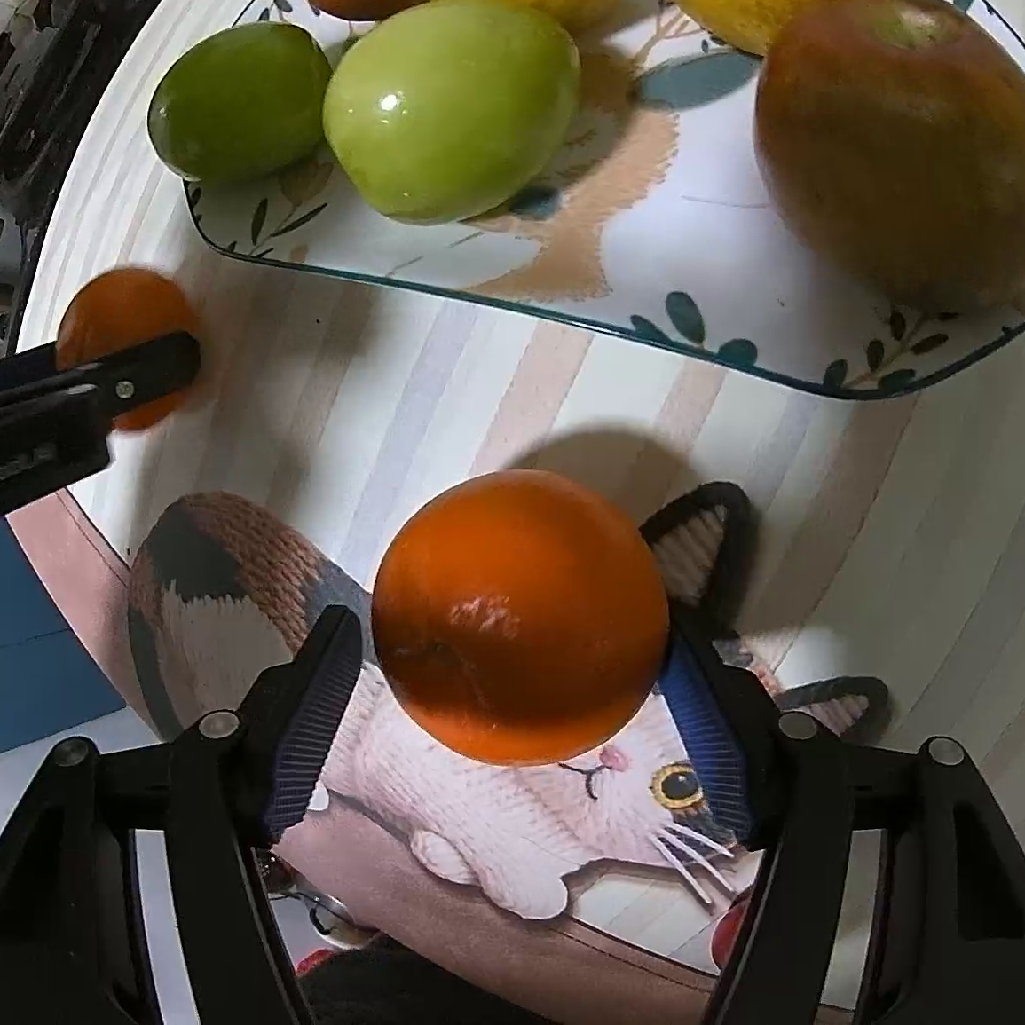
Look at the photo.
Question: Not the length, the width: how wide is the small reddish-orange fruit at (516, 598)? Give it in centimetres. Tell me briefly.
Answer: 5.5 cm wide.

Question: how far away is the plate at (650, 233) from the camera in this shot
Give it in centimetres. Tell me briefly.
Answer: 11.8 cm from the camera.

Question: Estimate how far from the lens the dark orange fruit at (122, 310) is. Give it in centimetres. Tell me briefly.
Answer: Approximately 14.0 cm.

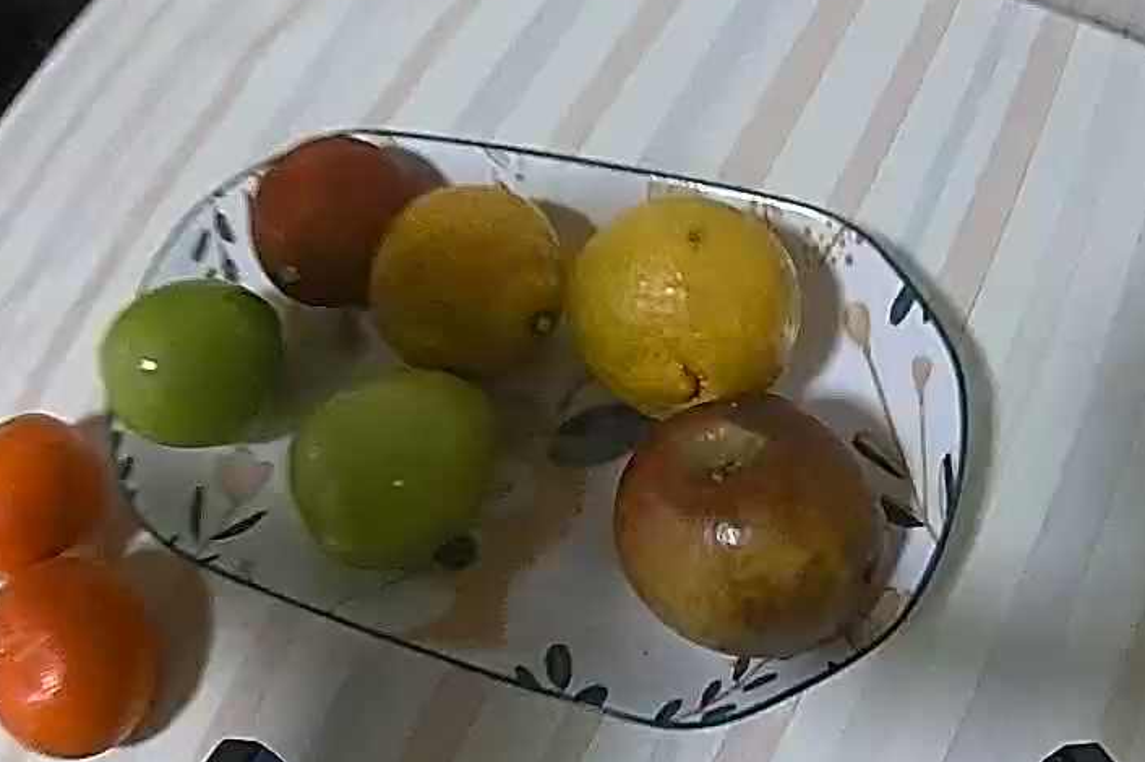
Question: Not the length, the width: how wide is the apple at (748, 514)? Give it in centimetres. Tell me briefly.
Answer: 6.1 cm wide.

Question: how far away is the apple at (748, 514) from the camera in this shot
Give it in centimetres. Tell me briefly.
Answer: 22.6 cm from the camera.

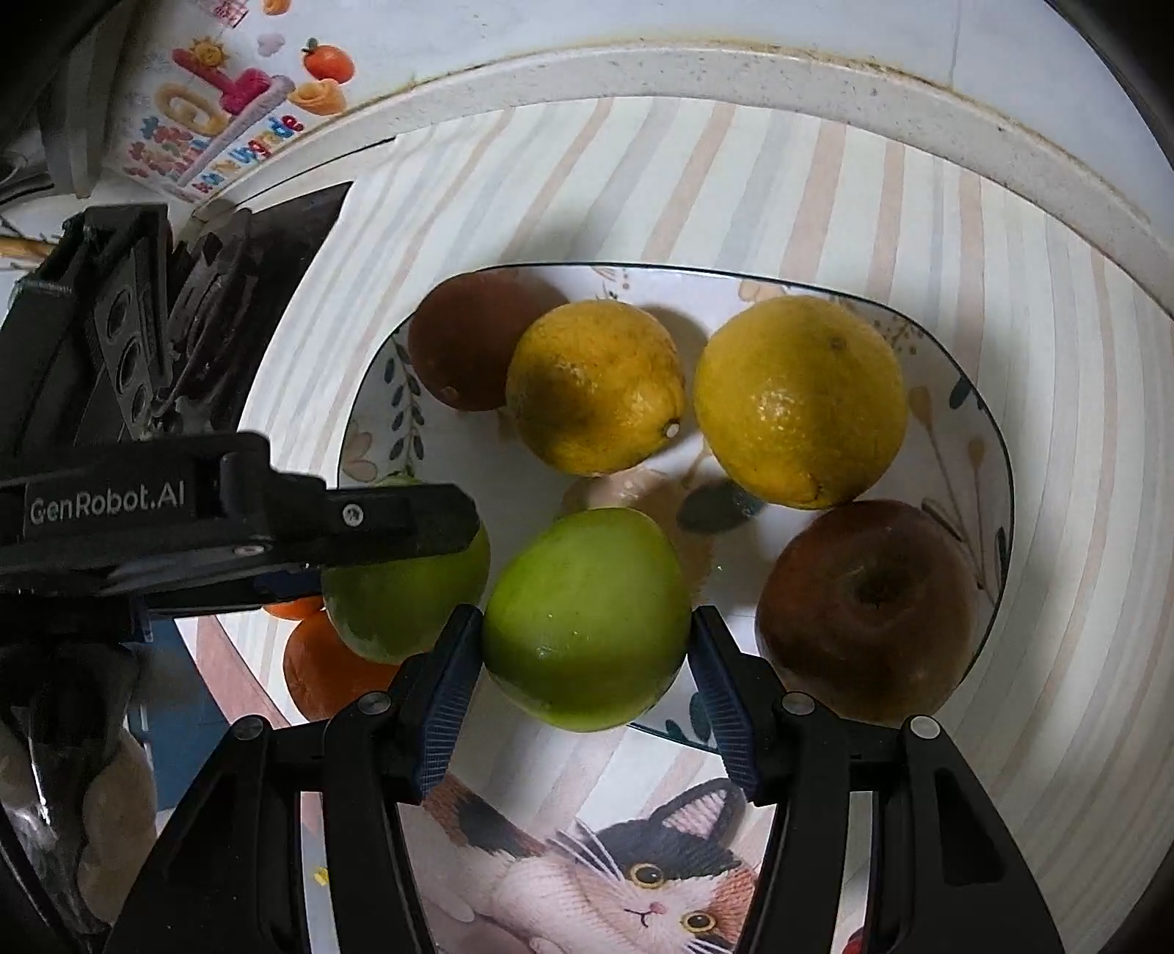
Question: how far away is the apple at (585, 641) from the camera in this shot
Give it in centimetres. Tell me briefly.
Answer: 9.6 cm from the camera.

